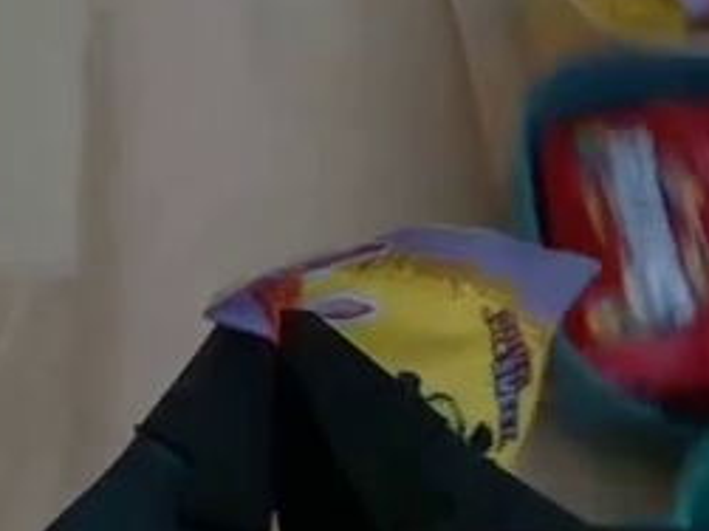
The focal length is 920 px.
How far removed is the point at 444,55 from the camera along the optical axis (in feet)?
1.120

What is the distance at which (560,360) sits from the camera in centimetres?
24.4

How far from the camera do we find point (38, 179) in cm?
30.1

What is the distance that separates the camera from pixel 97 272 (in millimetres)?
289

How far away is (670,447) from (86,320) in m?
0.166

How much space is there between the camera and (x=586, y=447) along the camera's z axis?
0.282m

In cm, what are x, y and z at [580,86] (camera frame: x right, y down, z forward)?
(6.2, -5.1, 27.5)

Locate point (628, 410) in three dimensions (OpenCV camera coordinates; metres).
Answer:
(0.062, 0.033, 0.237)

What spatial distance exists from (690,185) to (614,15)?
6.3 centimetres

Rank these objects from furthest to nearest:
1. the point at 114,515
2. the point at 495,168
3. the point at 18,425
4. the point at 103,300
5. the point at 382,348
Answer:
1. the point at 495,168
2. the point at 103,300
3. the point at 18,425
4. the point at 382,348
5. the point at 114,515

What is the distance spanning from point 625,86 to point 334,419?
22.3cm

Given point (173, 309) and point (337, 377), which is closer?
point (337, 377)

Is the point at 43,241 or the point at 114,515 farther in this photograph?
the point at 43,241

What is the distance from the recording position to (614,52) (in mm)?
272

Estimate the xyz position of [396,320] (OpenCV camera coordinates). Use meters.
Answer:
(0.005, 0.007, 0.122)

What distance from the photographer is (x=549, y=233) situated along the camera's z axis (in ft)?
0.883

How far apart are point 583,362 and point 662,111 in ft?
0.280

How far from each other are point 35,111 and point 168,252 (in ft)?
0.247

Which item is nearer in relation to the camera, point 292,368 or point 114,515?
point 114,515

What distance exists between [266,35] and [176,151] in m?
0.060

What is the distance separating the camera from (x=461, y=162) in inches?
12.67

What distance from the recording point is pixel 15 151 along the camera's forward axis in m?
0.304

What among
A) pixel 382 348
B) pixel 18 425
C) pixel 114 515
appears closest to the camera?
pixel 114 515
